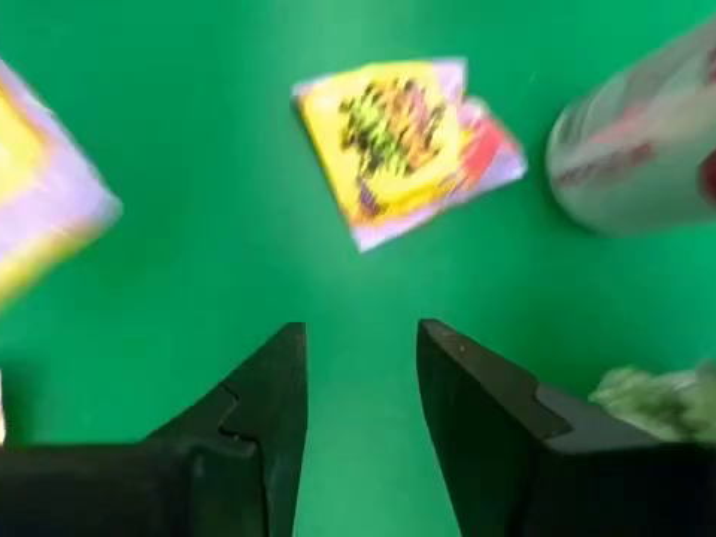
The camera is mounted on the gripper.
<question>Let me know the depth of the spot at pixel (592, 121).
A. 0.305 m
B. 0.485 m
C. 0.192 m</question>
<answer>C. 0.192 m</answer>
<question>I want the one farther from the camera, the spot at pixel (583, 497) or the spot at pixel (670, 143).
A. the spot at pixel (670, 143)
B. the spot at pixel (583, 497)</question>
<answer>A. the spot at pixel (670, 143)</answer>
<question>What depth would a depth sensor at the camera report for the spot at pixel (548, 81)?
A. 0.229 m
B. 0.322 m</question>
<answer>A. 0.229 m</answer>
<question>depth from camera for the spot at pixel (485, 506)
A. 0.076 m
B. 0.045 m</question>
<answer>A. 0.076 m</answer>
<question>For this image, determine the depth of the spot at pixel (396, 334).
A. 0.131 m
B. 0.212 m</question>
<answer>B. 0.212 m</answer>
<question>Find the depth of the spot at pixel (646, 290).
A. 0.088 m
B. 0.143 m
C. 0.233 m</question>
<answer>C. 0.233 m</answer>
